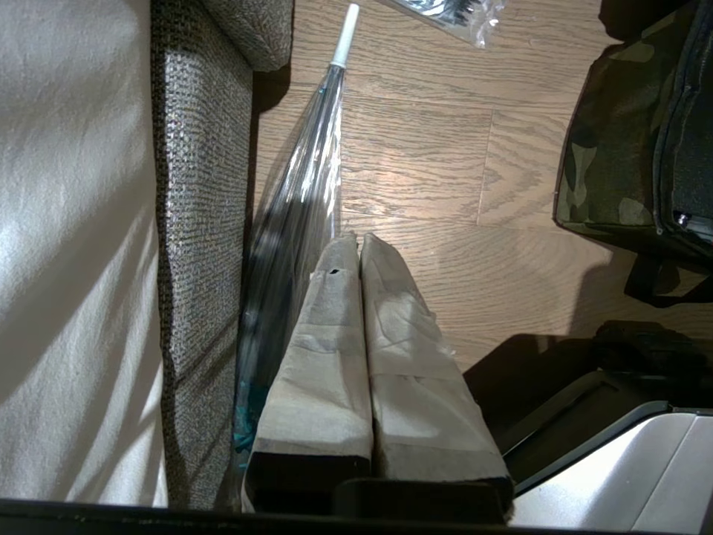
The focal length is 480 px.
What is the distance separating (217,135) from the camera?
314 mm

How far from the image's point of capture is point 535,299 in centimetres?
60.0

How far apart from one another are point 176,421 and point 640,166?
0.430 metres

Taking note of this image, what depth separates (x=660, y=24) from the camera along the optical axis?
45.7 cm

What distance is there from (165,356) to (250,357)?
259 mm

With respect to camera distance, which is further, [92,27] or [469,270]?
[469,270]

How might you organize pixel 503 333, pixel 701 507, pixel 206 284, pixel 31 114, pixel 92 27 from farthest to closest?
1. pixel 503 333
2. pixel 701 507
3. pixel 206 284
4. pixel 92 27
5. pixel 31 114

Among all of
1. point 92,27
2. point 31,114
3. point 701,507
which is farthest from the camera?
point 701,507

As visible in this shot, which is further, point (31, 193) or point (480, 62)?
point (480, 62)

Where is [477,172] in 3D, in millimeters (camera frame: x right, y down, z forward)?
(138, -110, 572)

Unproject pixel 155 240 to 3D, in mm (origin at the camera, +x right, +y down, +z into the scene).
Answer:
(-103, -14, 238)

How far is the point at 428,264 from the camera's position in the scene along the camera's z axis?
585 millimetres

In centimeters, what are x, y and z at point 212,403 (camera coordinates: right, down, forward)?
(-11.4, 10.8, 36.8)

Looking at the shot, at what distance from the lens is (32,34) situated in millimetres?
129

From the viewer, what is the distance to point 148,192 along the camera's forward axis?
0.723ft

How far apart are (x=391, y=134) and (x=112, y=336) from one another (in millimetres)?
437

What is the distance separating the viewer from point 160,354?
0.827 ft

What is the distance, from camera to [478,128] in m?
0.564

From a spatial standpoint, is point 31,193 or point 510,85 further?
point 510,85

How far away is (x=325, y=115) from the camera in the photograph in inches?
21.26

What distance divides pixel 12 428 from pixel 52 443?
0.066 feet

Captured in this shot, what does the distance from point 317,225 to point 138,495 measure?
368mm

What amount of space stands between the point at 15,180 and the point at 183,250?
14.5cm
